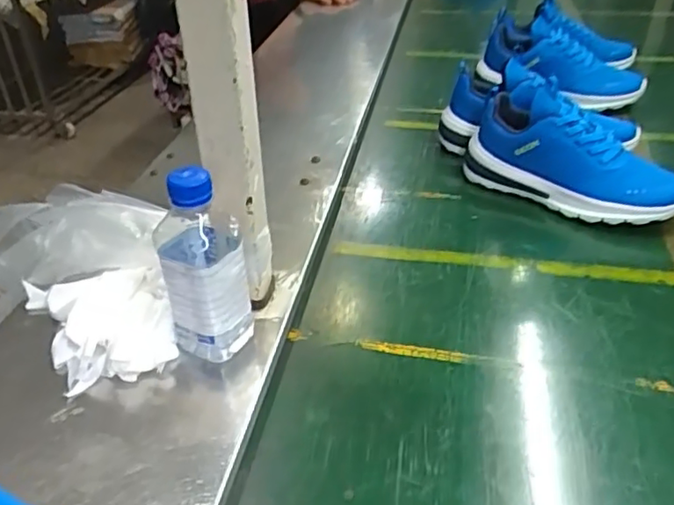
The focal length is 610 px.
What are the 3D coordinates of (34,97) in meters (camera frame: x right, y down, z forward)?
(-1.193, -0.614, 2.338)

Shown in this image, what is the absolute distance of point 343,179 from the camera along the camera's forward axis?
0.782m

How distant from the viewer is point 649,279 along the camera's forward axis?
0.621m

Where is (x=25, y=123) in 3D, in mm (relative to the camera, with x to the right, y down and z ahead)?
(-1287, -533, 2441)

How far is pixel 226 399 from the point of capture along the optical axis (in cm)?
48.3

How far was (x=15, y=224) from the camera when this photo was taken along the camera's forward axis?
2.349 feet

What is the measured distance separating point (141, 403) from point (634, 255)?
533 mm

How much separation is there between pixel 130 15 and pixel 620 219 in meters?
2.497

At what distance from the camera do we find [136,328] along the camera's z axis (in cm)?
51.9

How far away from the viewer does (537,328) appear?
0.565 m

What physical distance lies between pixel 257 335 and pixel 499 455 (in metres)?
0.219

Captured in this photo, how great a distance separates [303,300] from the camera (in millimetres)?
607

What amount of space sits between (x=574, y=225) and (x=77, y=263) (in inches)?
21.21

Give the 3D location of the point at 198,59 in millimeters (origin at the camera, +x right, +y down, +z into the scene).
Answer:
(-99, -138, 430)

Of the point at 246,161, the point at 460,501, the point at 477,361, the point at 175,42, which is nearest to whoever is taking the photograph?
the point at 460,501

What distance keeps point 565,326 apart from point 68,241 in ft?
1.542

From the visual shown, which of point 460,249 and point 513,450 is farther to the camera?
point 460,249

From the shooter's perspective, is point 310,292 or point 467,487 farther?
point 310,292

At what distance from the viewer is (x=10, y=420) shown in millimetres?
456

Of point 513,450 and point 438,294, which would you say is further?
point 438,294

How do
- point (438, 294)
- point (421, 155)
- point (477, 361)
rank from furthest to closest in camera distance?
point (421, 155), point (438, 294), point (477, 361)

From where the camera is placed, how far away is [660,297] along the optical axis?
598 mm

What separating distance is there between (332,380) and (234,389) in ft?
0.285
